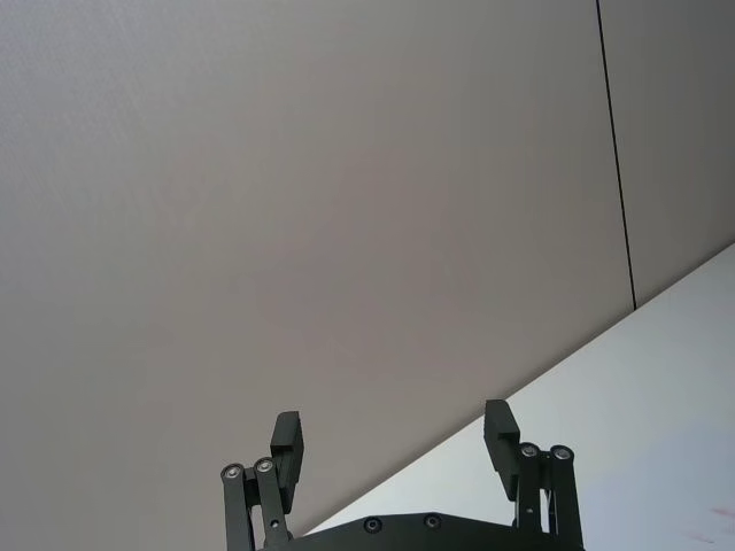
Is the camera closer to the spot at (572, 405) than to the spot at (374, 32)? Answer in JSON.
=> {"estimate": false}
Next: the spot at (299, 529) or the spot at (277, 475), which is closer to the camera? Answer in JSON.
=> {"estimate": "spot at (277, 475)"}
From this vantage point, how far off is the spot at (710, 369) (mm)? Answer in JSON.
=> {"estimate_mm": 438}
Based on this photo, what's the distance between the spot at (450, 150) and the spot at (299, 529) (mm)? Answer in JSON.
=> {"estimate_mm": 361}
